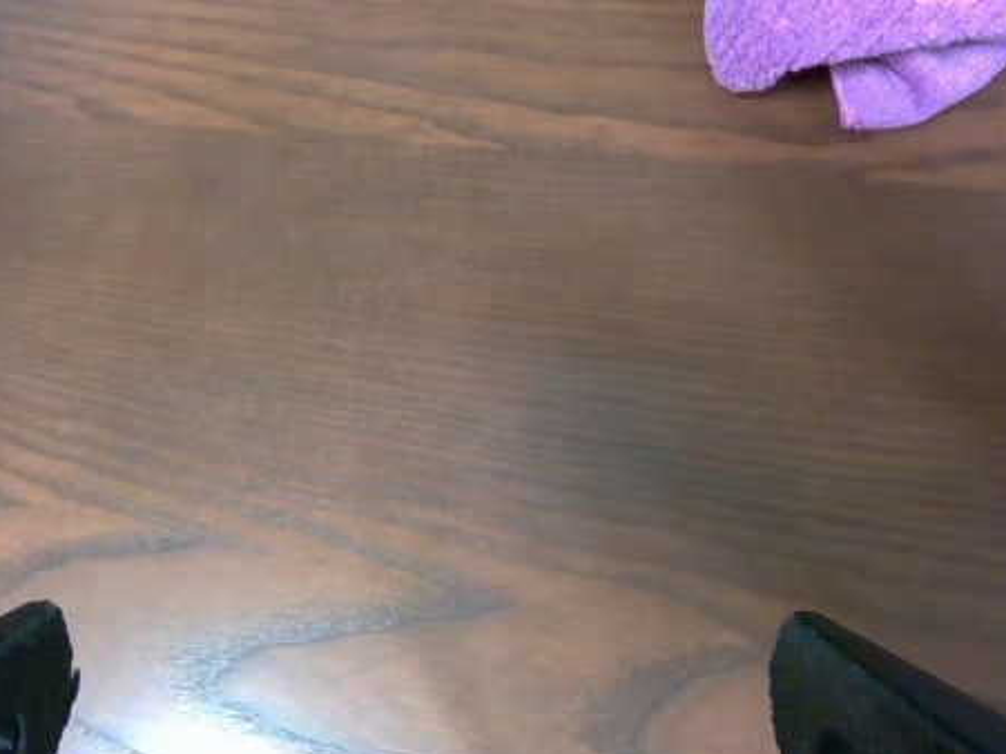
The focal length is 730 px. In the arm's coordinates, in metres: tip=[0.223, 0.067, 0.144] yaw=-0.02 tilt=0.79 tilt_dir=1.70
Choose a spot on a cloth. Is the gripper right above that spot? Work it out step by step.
Cloth: pixel (913, 52)
Where the gripper would land: (484, 663)
Error right in the image ~ 0.164 m
Error up in the image ~ 0.210 m
Image right, in the arm's axes = (cos(yaw), sin(yaw)) = (cos(-0.02), sin(-0.02)) = (1.000, -0.020)
Image up, in the arm's axes = (-sin(yaw), cos(yaw)) = (0.020, 1.000)
Move = error right * image right + error up * image up = 0.164 * (1.000, -0.020) + 0.210 * (0.020, 1.000) = (0.168, 0.207) m
Target = tip + move = (0.223, 0.067) + (0.168, 0.207) = (0.391, 0.274) m
Distance to move = sqrt(0.168**2 + 0.207**2) = 0.267 m
Lined up (within 0.02 m)? 0.267 >= 0.02, so no
